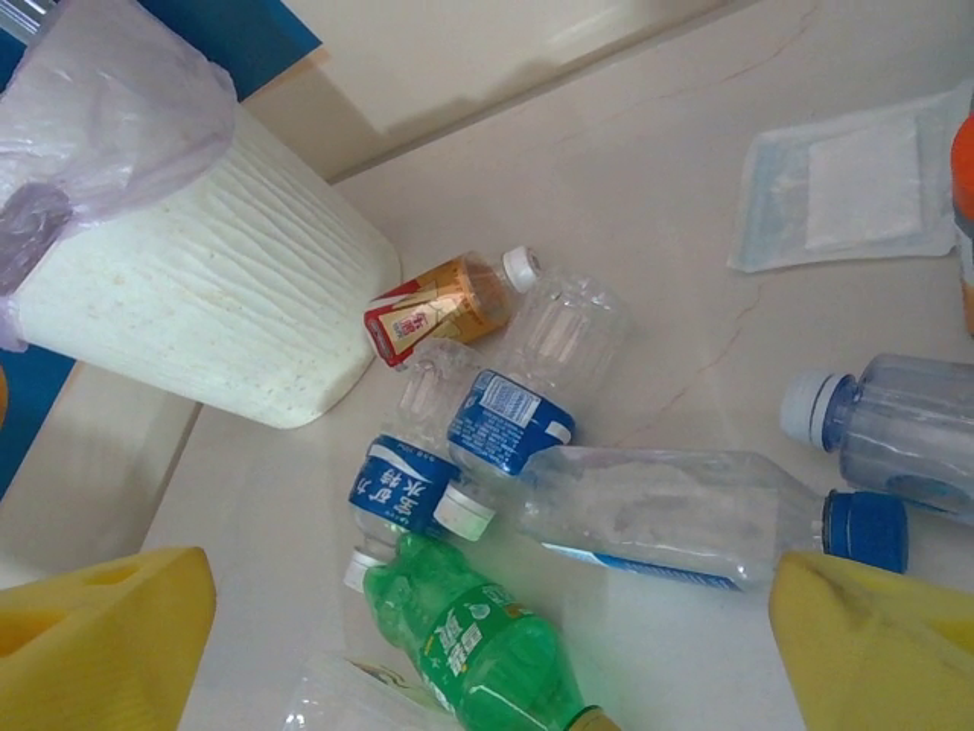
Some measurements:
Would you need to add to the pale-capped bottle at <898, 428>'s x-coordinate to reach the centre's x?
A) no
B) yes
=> A) no
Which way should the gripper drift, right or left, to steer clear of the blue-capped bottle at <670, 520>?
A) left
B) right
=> A) left
